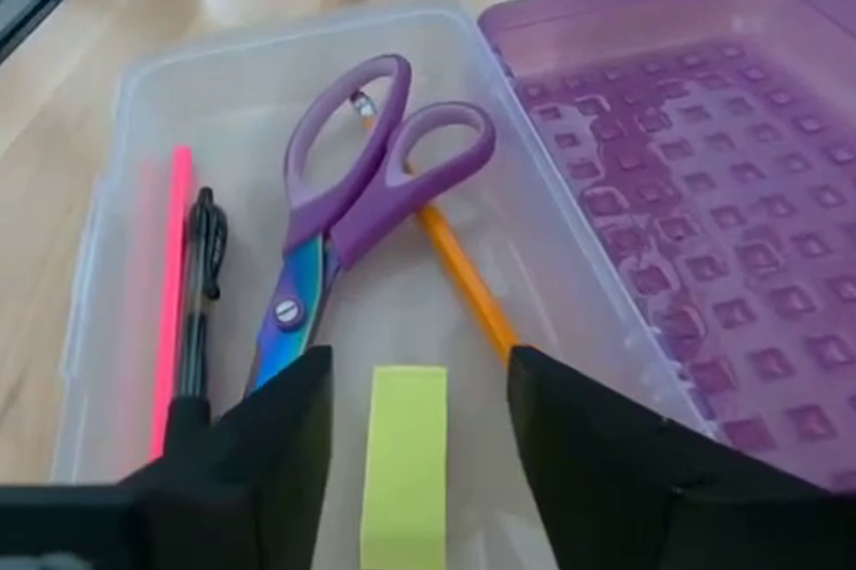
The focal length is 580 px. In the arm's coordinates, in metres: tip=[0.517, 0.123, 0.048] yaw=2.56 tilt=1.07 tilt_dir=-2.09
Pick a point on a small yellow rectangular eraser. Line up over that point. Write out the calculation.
Small yellow rectangular eraser: at (405, 467)
Going straight down, the gripper lands at: (425, 448)
Error right in the picture ≈ -0.004 m
Error up in the picture ≈ -0.004 m
Picture right, in the arm's axes = (cos(yaw), sin(yaw)) = (cos(2.56), sin(2.56)) = (-0.836, 0.549)
Picture up, in the arm's axes = (-sin(yaw), cos(yaw)) = (-0.549, -0.836)
Move = error right × picture right + error up × picture up = -0.004 × (-0.836, 0.549) + (-0.004) × (-0.549, -0.836) = (0.006, 0.001) m
Goal = tip + move = (0.517, 0.123) + (0.006, 0.001) = (0.523, 0.124) m
Distance to move = √(0.006² + 0.001²) = 0.006 m
Already lined up (within 0.02 m)? 0.006 < 0.02, so yes
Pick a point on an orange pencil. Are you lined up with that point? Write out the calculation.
Orange pencil: at (476, 300)
Going straight down, the gripper lands at: (425, 448)
Error right in the picture ≈ 0.018 m
Error up in the picture ≈ 0.044 m
Picture right, in the arm's axes = (cos(yaw), sin(yaw)) = (cos(2.56), sin(2.56)) = (-0.836, 0.549)
Picture up, in the arm's axes = (-sin(yaw), cos(yaw)) = (-0.549, -0.836)
Move = error right × picture right + error up × picture up = 0.018 × (-0.836, 0.549) + 0.044 × (-0.549, -0.836) = (-0.039, -0.027) m
Goal = tip + move = (0.517, 0.123) + (-0.039, -0.027) = (0.478, 0.096) m
Distance to move = √((-0.039)² + (-0.027)²) = 0.047 m
Lined up (within 0.02 m)? 0.047 ≥ 0.02, so no
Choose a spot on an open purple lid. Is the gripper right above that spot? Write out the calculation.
Open purple lid: at (700, 178)
Going straight down, the gripper lands at: (425, 448)
Error right in the picture ≈ 0.101 m
Error up in the picture ≈ 0.095 m
Picture right, in the arm's axes = (cos(yaw), sin(yaw)) = (cos(2.56), sin(2.56)) = (-0.836, 0.549)
Picture up, in the arm's axes = (-sin(yaw), cos(yaw)) = (-0.549, -0.836)
Move = error right × picture right + error up × picture up = 0.101 × (-0.836, 0.549) + 0.095 × (-0.549, -0.836) = (-0.137, -0.024) m
Goal = tip + move = (0.517, 0.123) + (-0.137, -0.024) = (0.380, 0.099) m
Distance to move = √((-0.137)² + (-0.024)²) = 0.139 m
Lined up (within 0.02 m)? 0.139 ≥ 0.02, so no
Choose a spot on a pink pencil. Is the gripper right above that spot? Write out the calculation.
Pink pencil: at (173, 293)
Going straight down, the gripper lands at: (425, 448)
Error right in the picture ≈ -0.075 m
Error up in the picture ≈ 0.054 m
Picture right, in the arm's axes = (cos(yaw), sin(yaw)) = (cos(2.56), sin(2.56)) = (-0.836, 0.549)
Picture up, in the arm's axes = (-sin(yaw), cos(yaw)) = (-0.549, -0.836)
Move = error right × picture right + error up × picture up = -0.075 × (-0.836, 0.549) + 0.054 × (-0.549, -0.836) = (0.033, -0.086) m
Goal = tip + move = (0.517, 0.123) + (0.033, -0.086) = (0.550, 0.037) m
Distance to move = √(0.033² + (-0.086)²) = 0.092 m
Lined up (within 0.02 m)? 0.092 ≥ 0.02, so no
